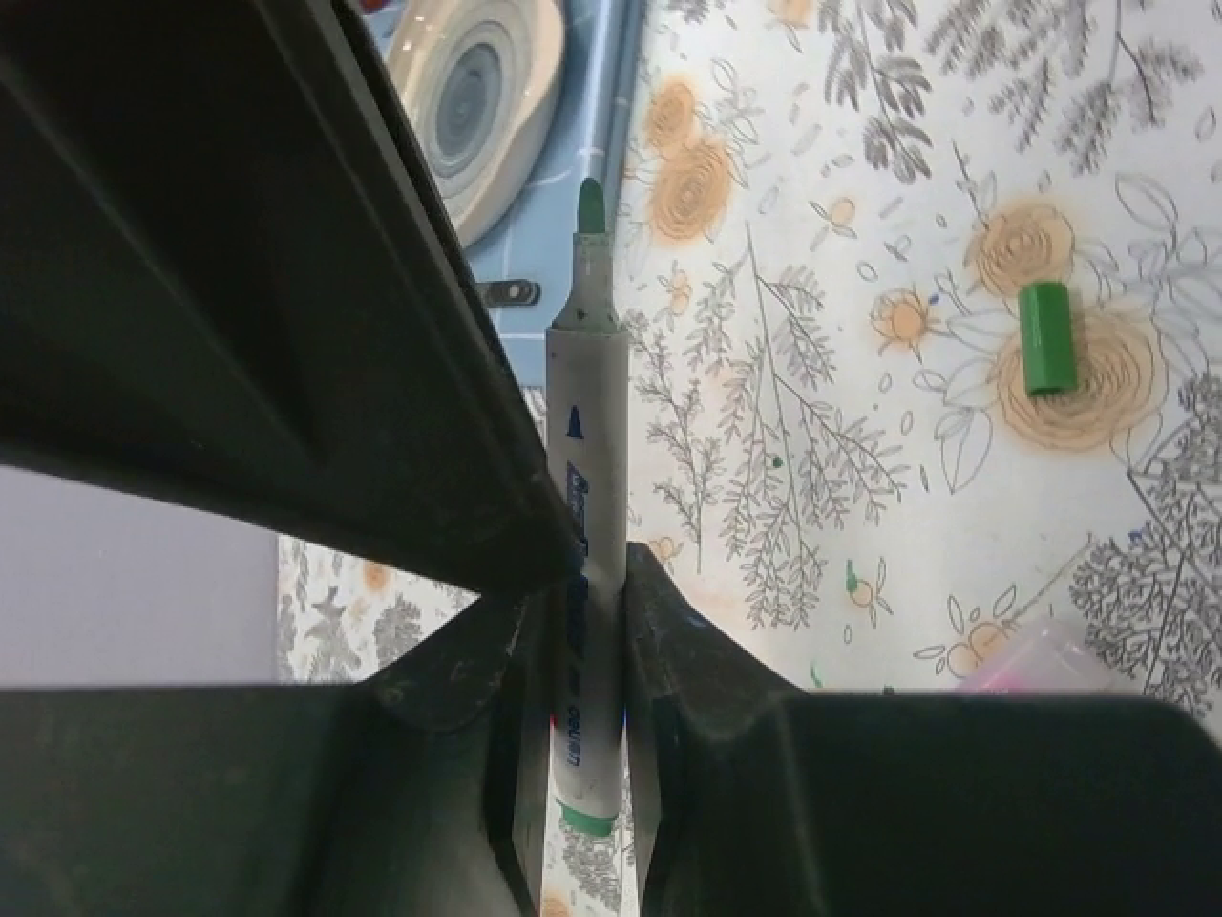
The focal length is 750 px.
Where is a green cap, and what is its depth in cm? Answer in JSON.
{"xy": [1045, 319], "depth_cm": 20.3}
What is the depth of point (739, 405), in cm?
28.8
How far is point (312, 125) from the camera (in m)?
0.069
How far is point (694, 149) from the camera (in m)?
0.317
